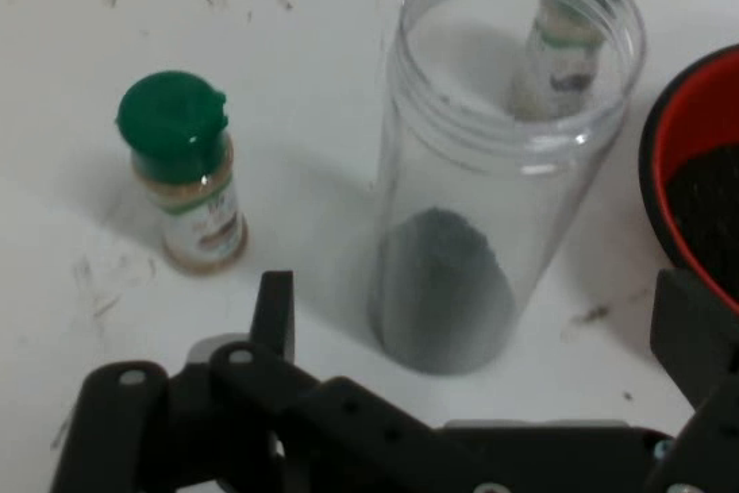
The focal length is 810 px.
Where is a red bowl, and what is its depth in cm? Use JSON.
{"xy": [718, 101], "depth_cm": 35.9}
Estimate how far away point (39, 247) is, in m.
0.370
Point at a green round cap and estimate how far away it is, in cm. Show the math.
Pixel: (172, 120)
Edges: (172, 72), (172, 184)
Apparent span = 184 − 72 = 112 px
Real span ≈ 4.0 cm
Depth = focal length × real span ÷ apparent span = 810 × 4.0 ÷ 112 = 28.9 cm
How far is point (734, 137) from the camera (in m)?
0.375
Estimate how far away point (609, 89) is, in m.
0.201
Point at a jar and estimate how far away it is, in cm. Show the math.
Pixel: (481, 185)
Edges: (384, 123), (585, 190)
Apparent span = √((585 − 384)² + (190 − 123)²) = 212 px
Real span ≈ 5.6 cm
Depth = focal length × real span ÷ apparent span = 810 × 5.6 ÷ 212 = 21.4 cm
